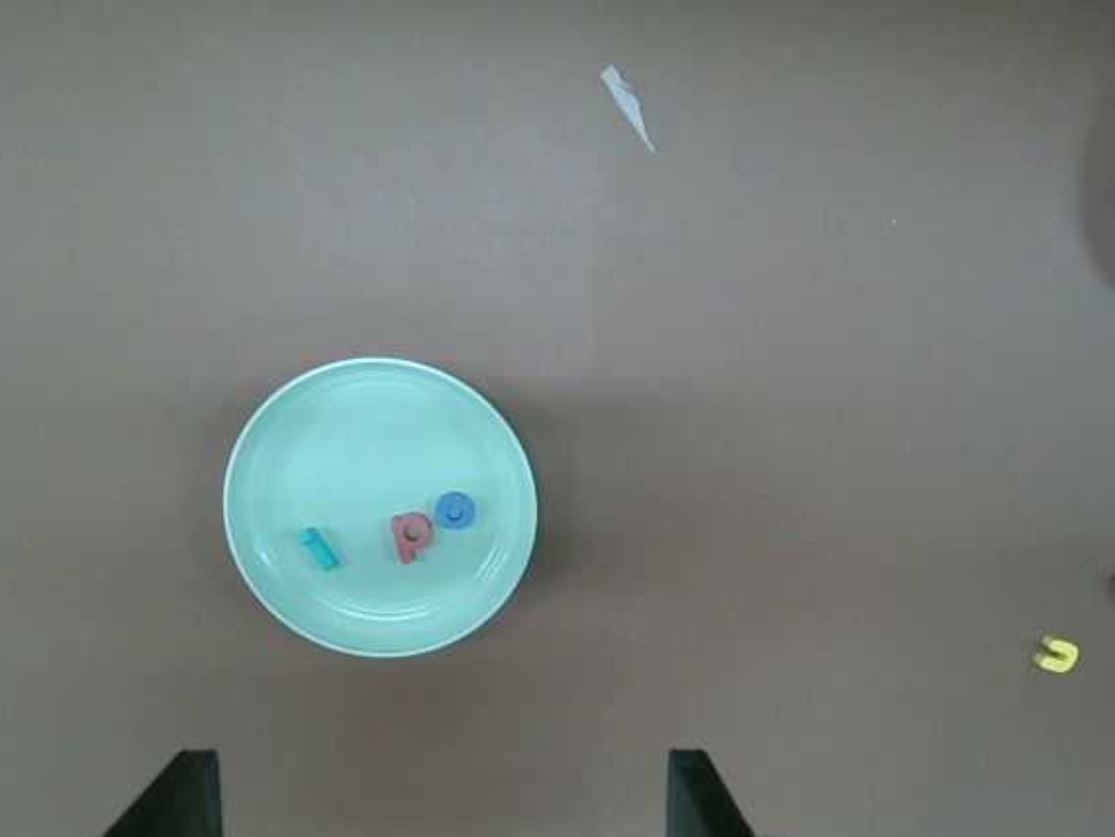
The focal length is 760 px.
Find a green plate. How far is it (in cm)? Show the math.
Location: (359, 442)
Edges: (224, 507), (535, 507)
Size in the image = 535 - 224 = 311 px
Physical size ≈ 19.9 cm
Depth = focal length * physical size / size in the image = 760 * 19.9 / 311 = 48.6 cm
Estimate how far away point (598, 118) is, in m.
0.45
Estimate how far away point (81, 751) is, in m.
0.55
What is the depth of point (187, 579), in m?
0.52
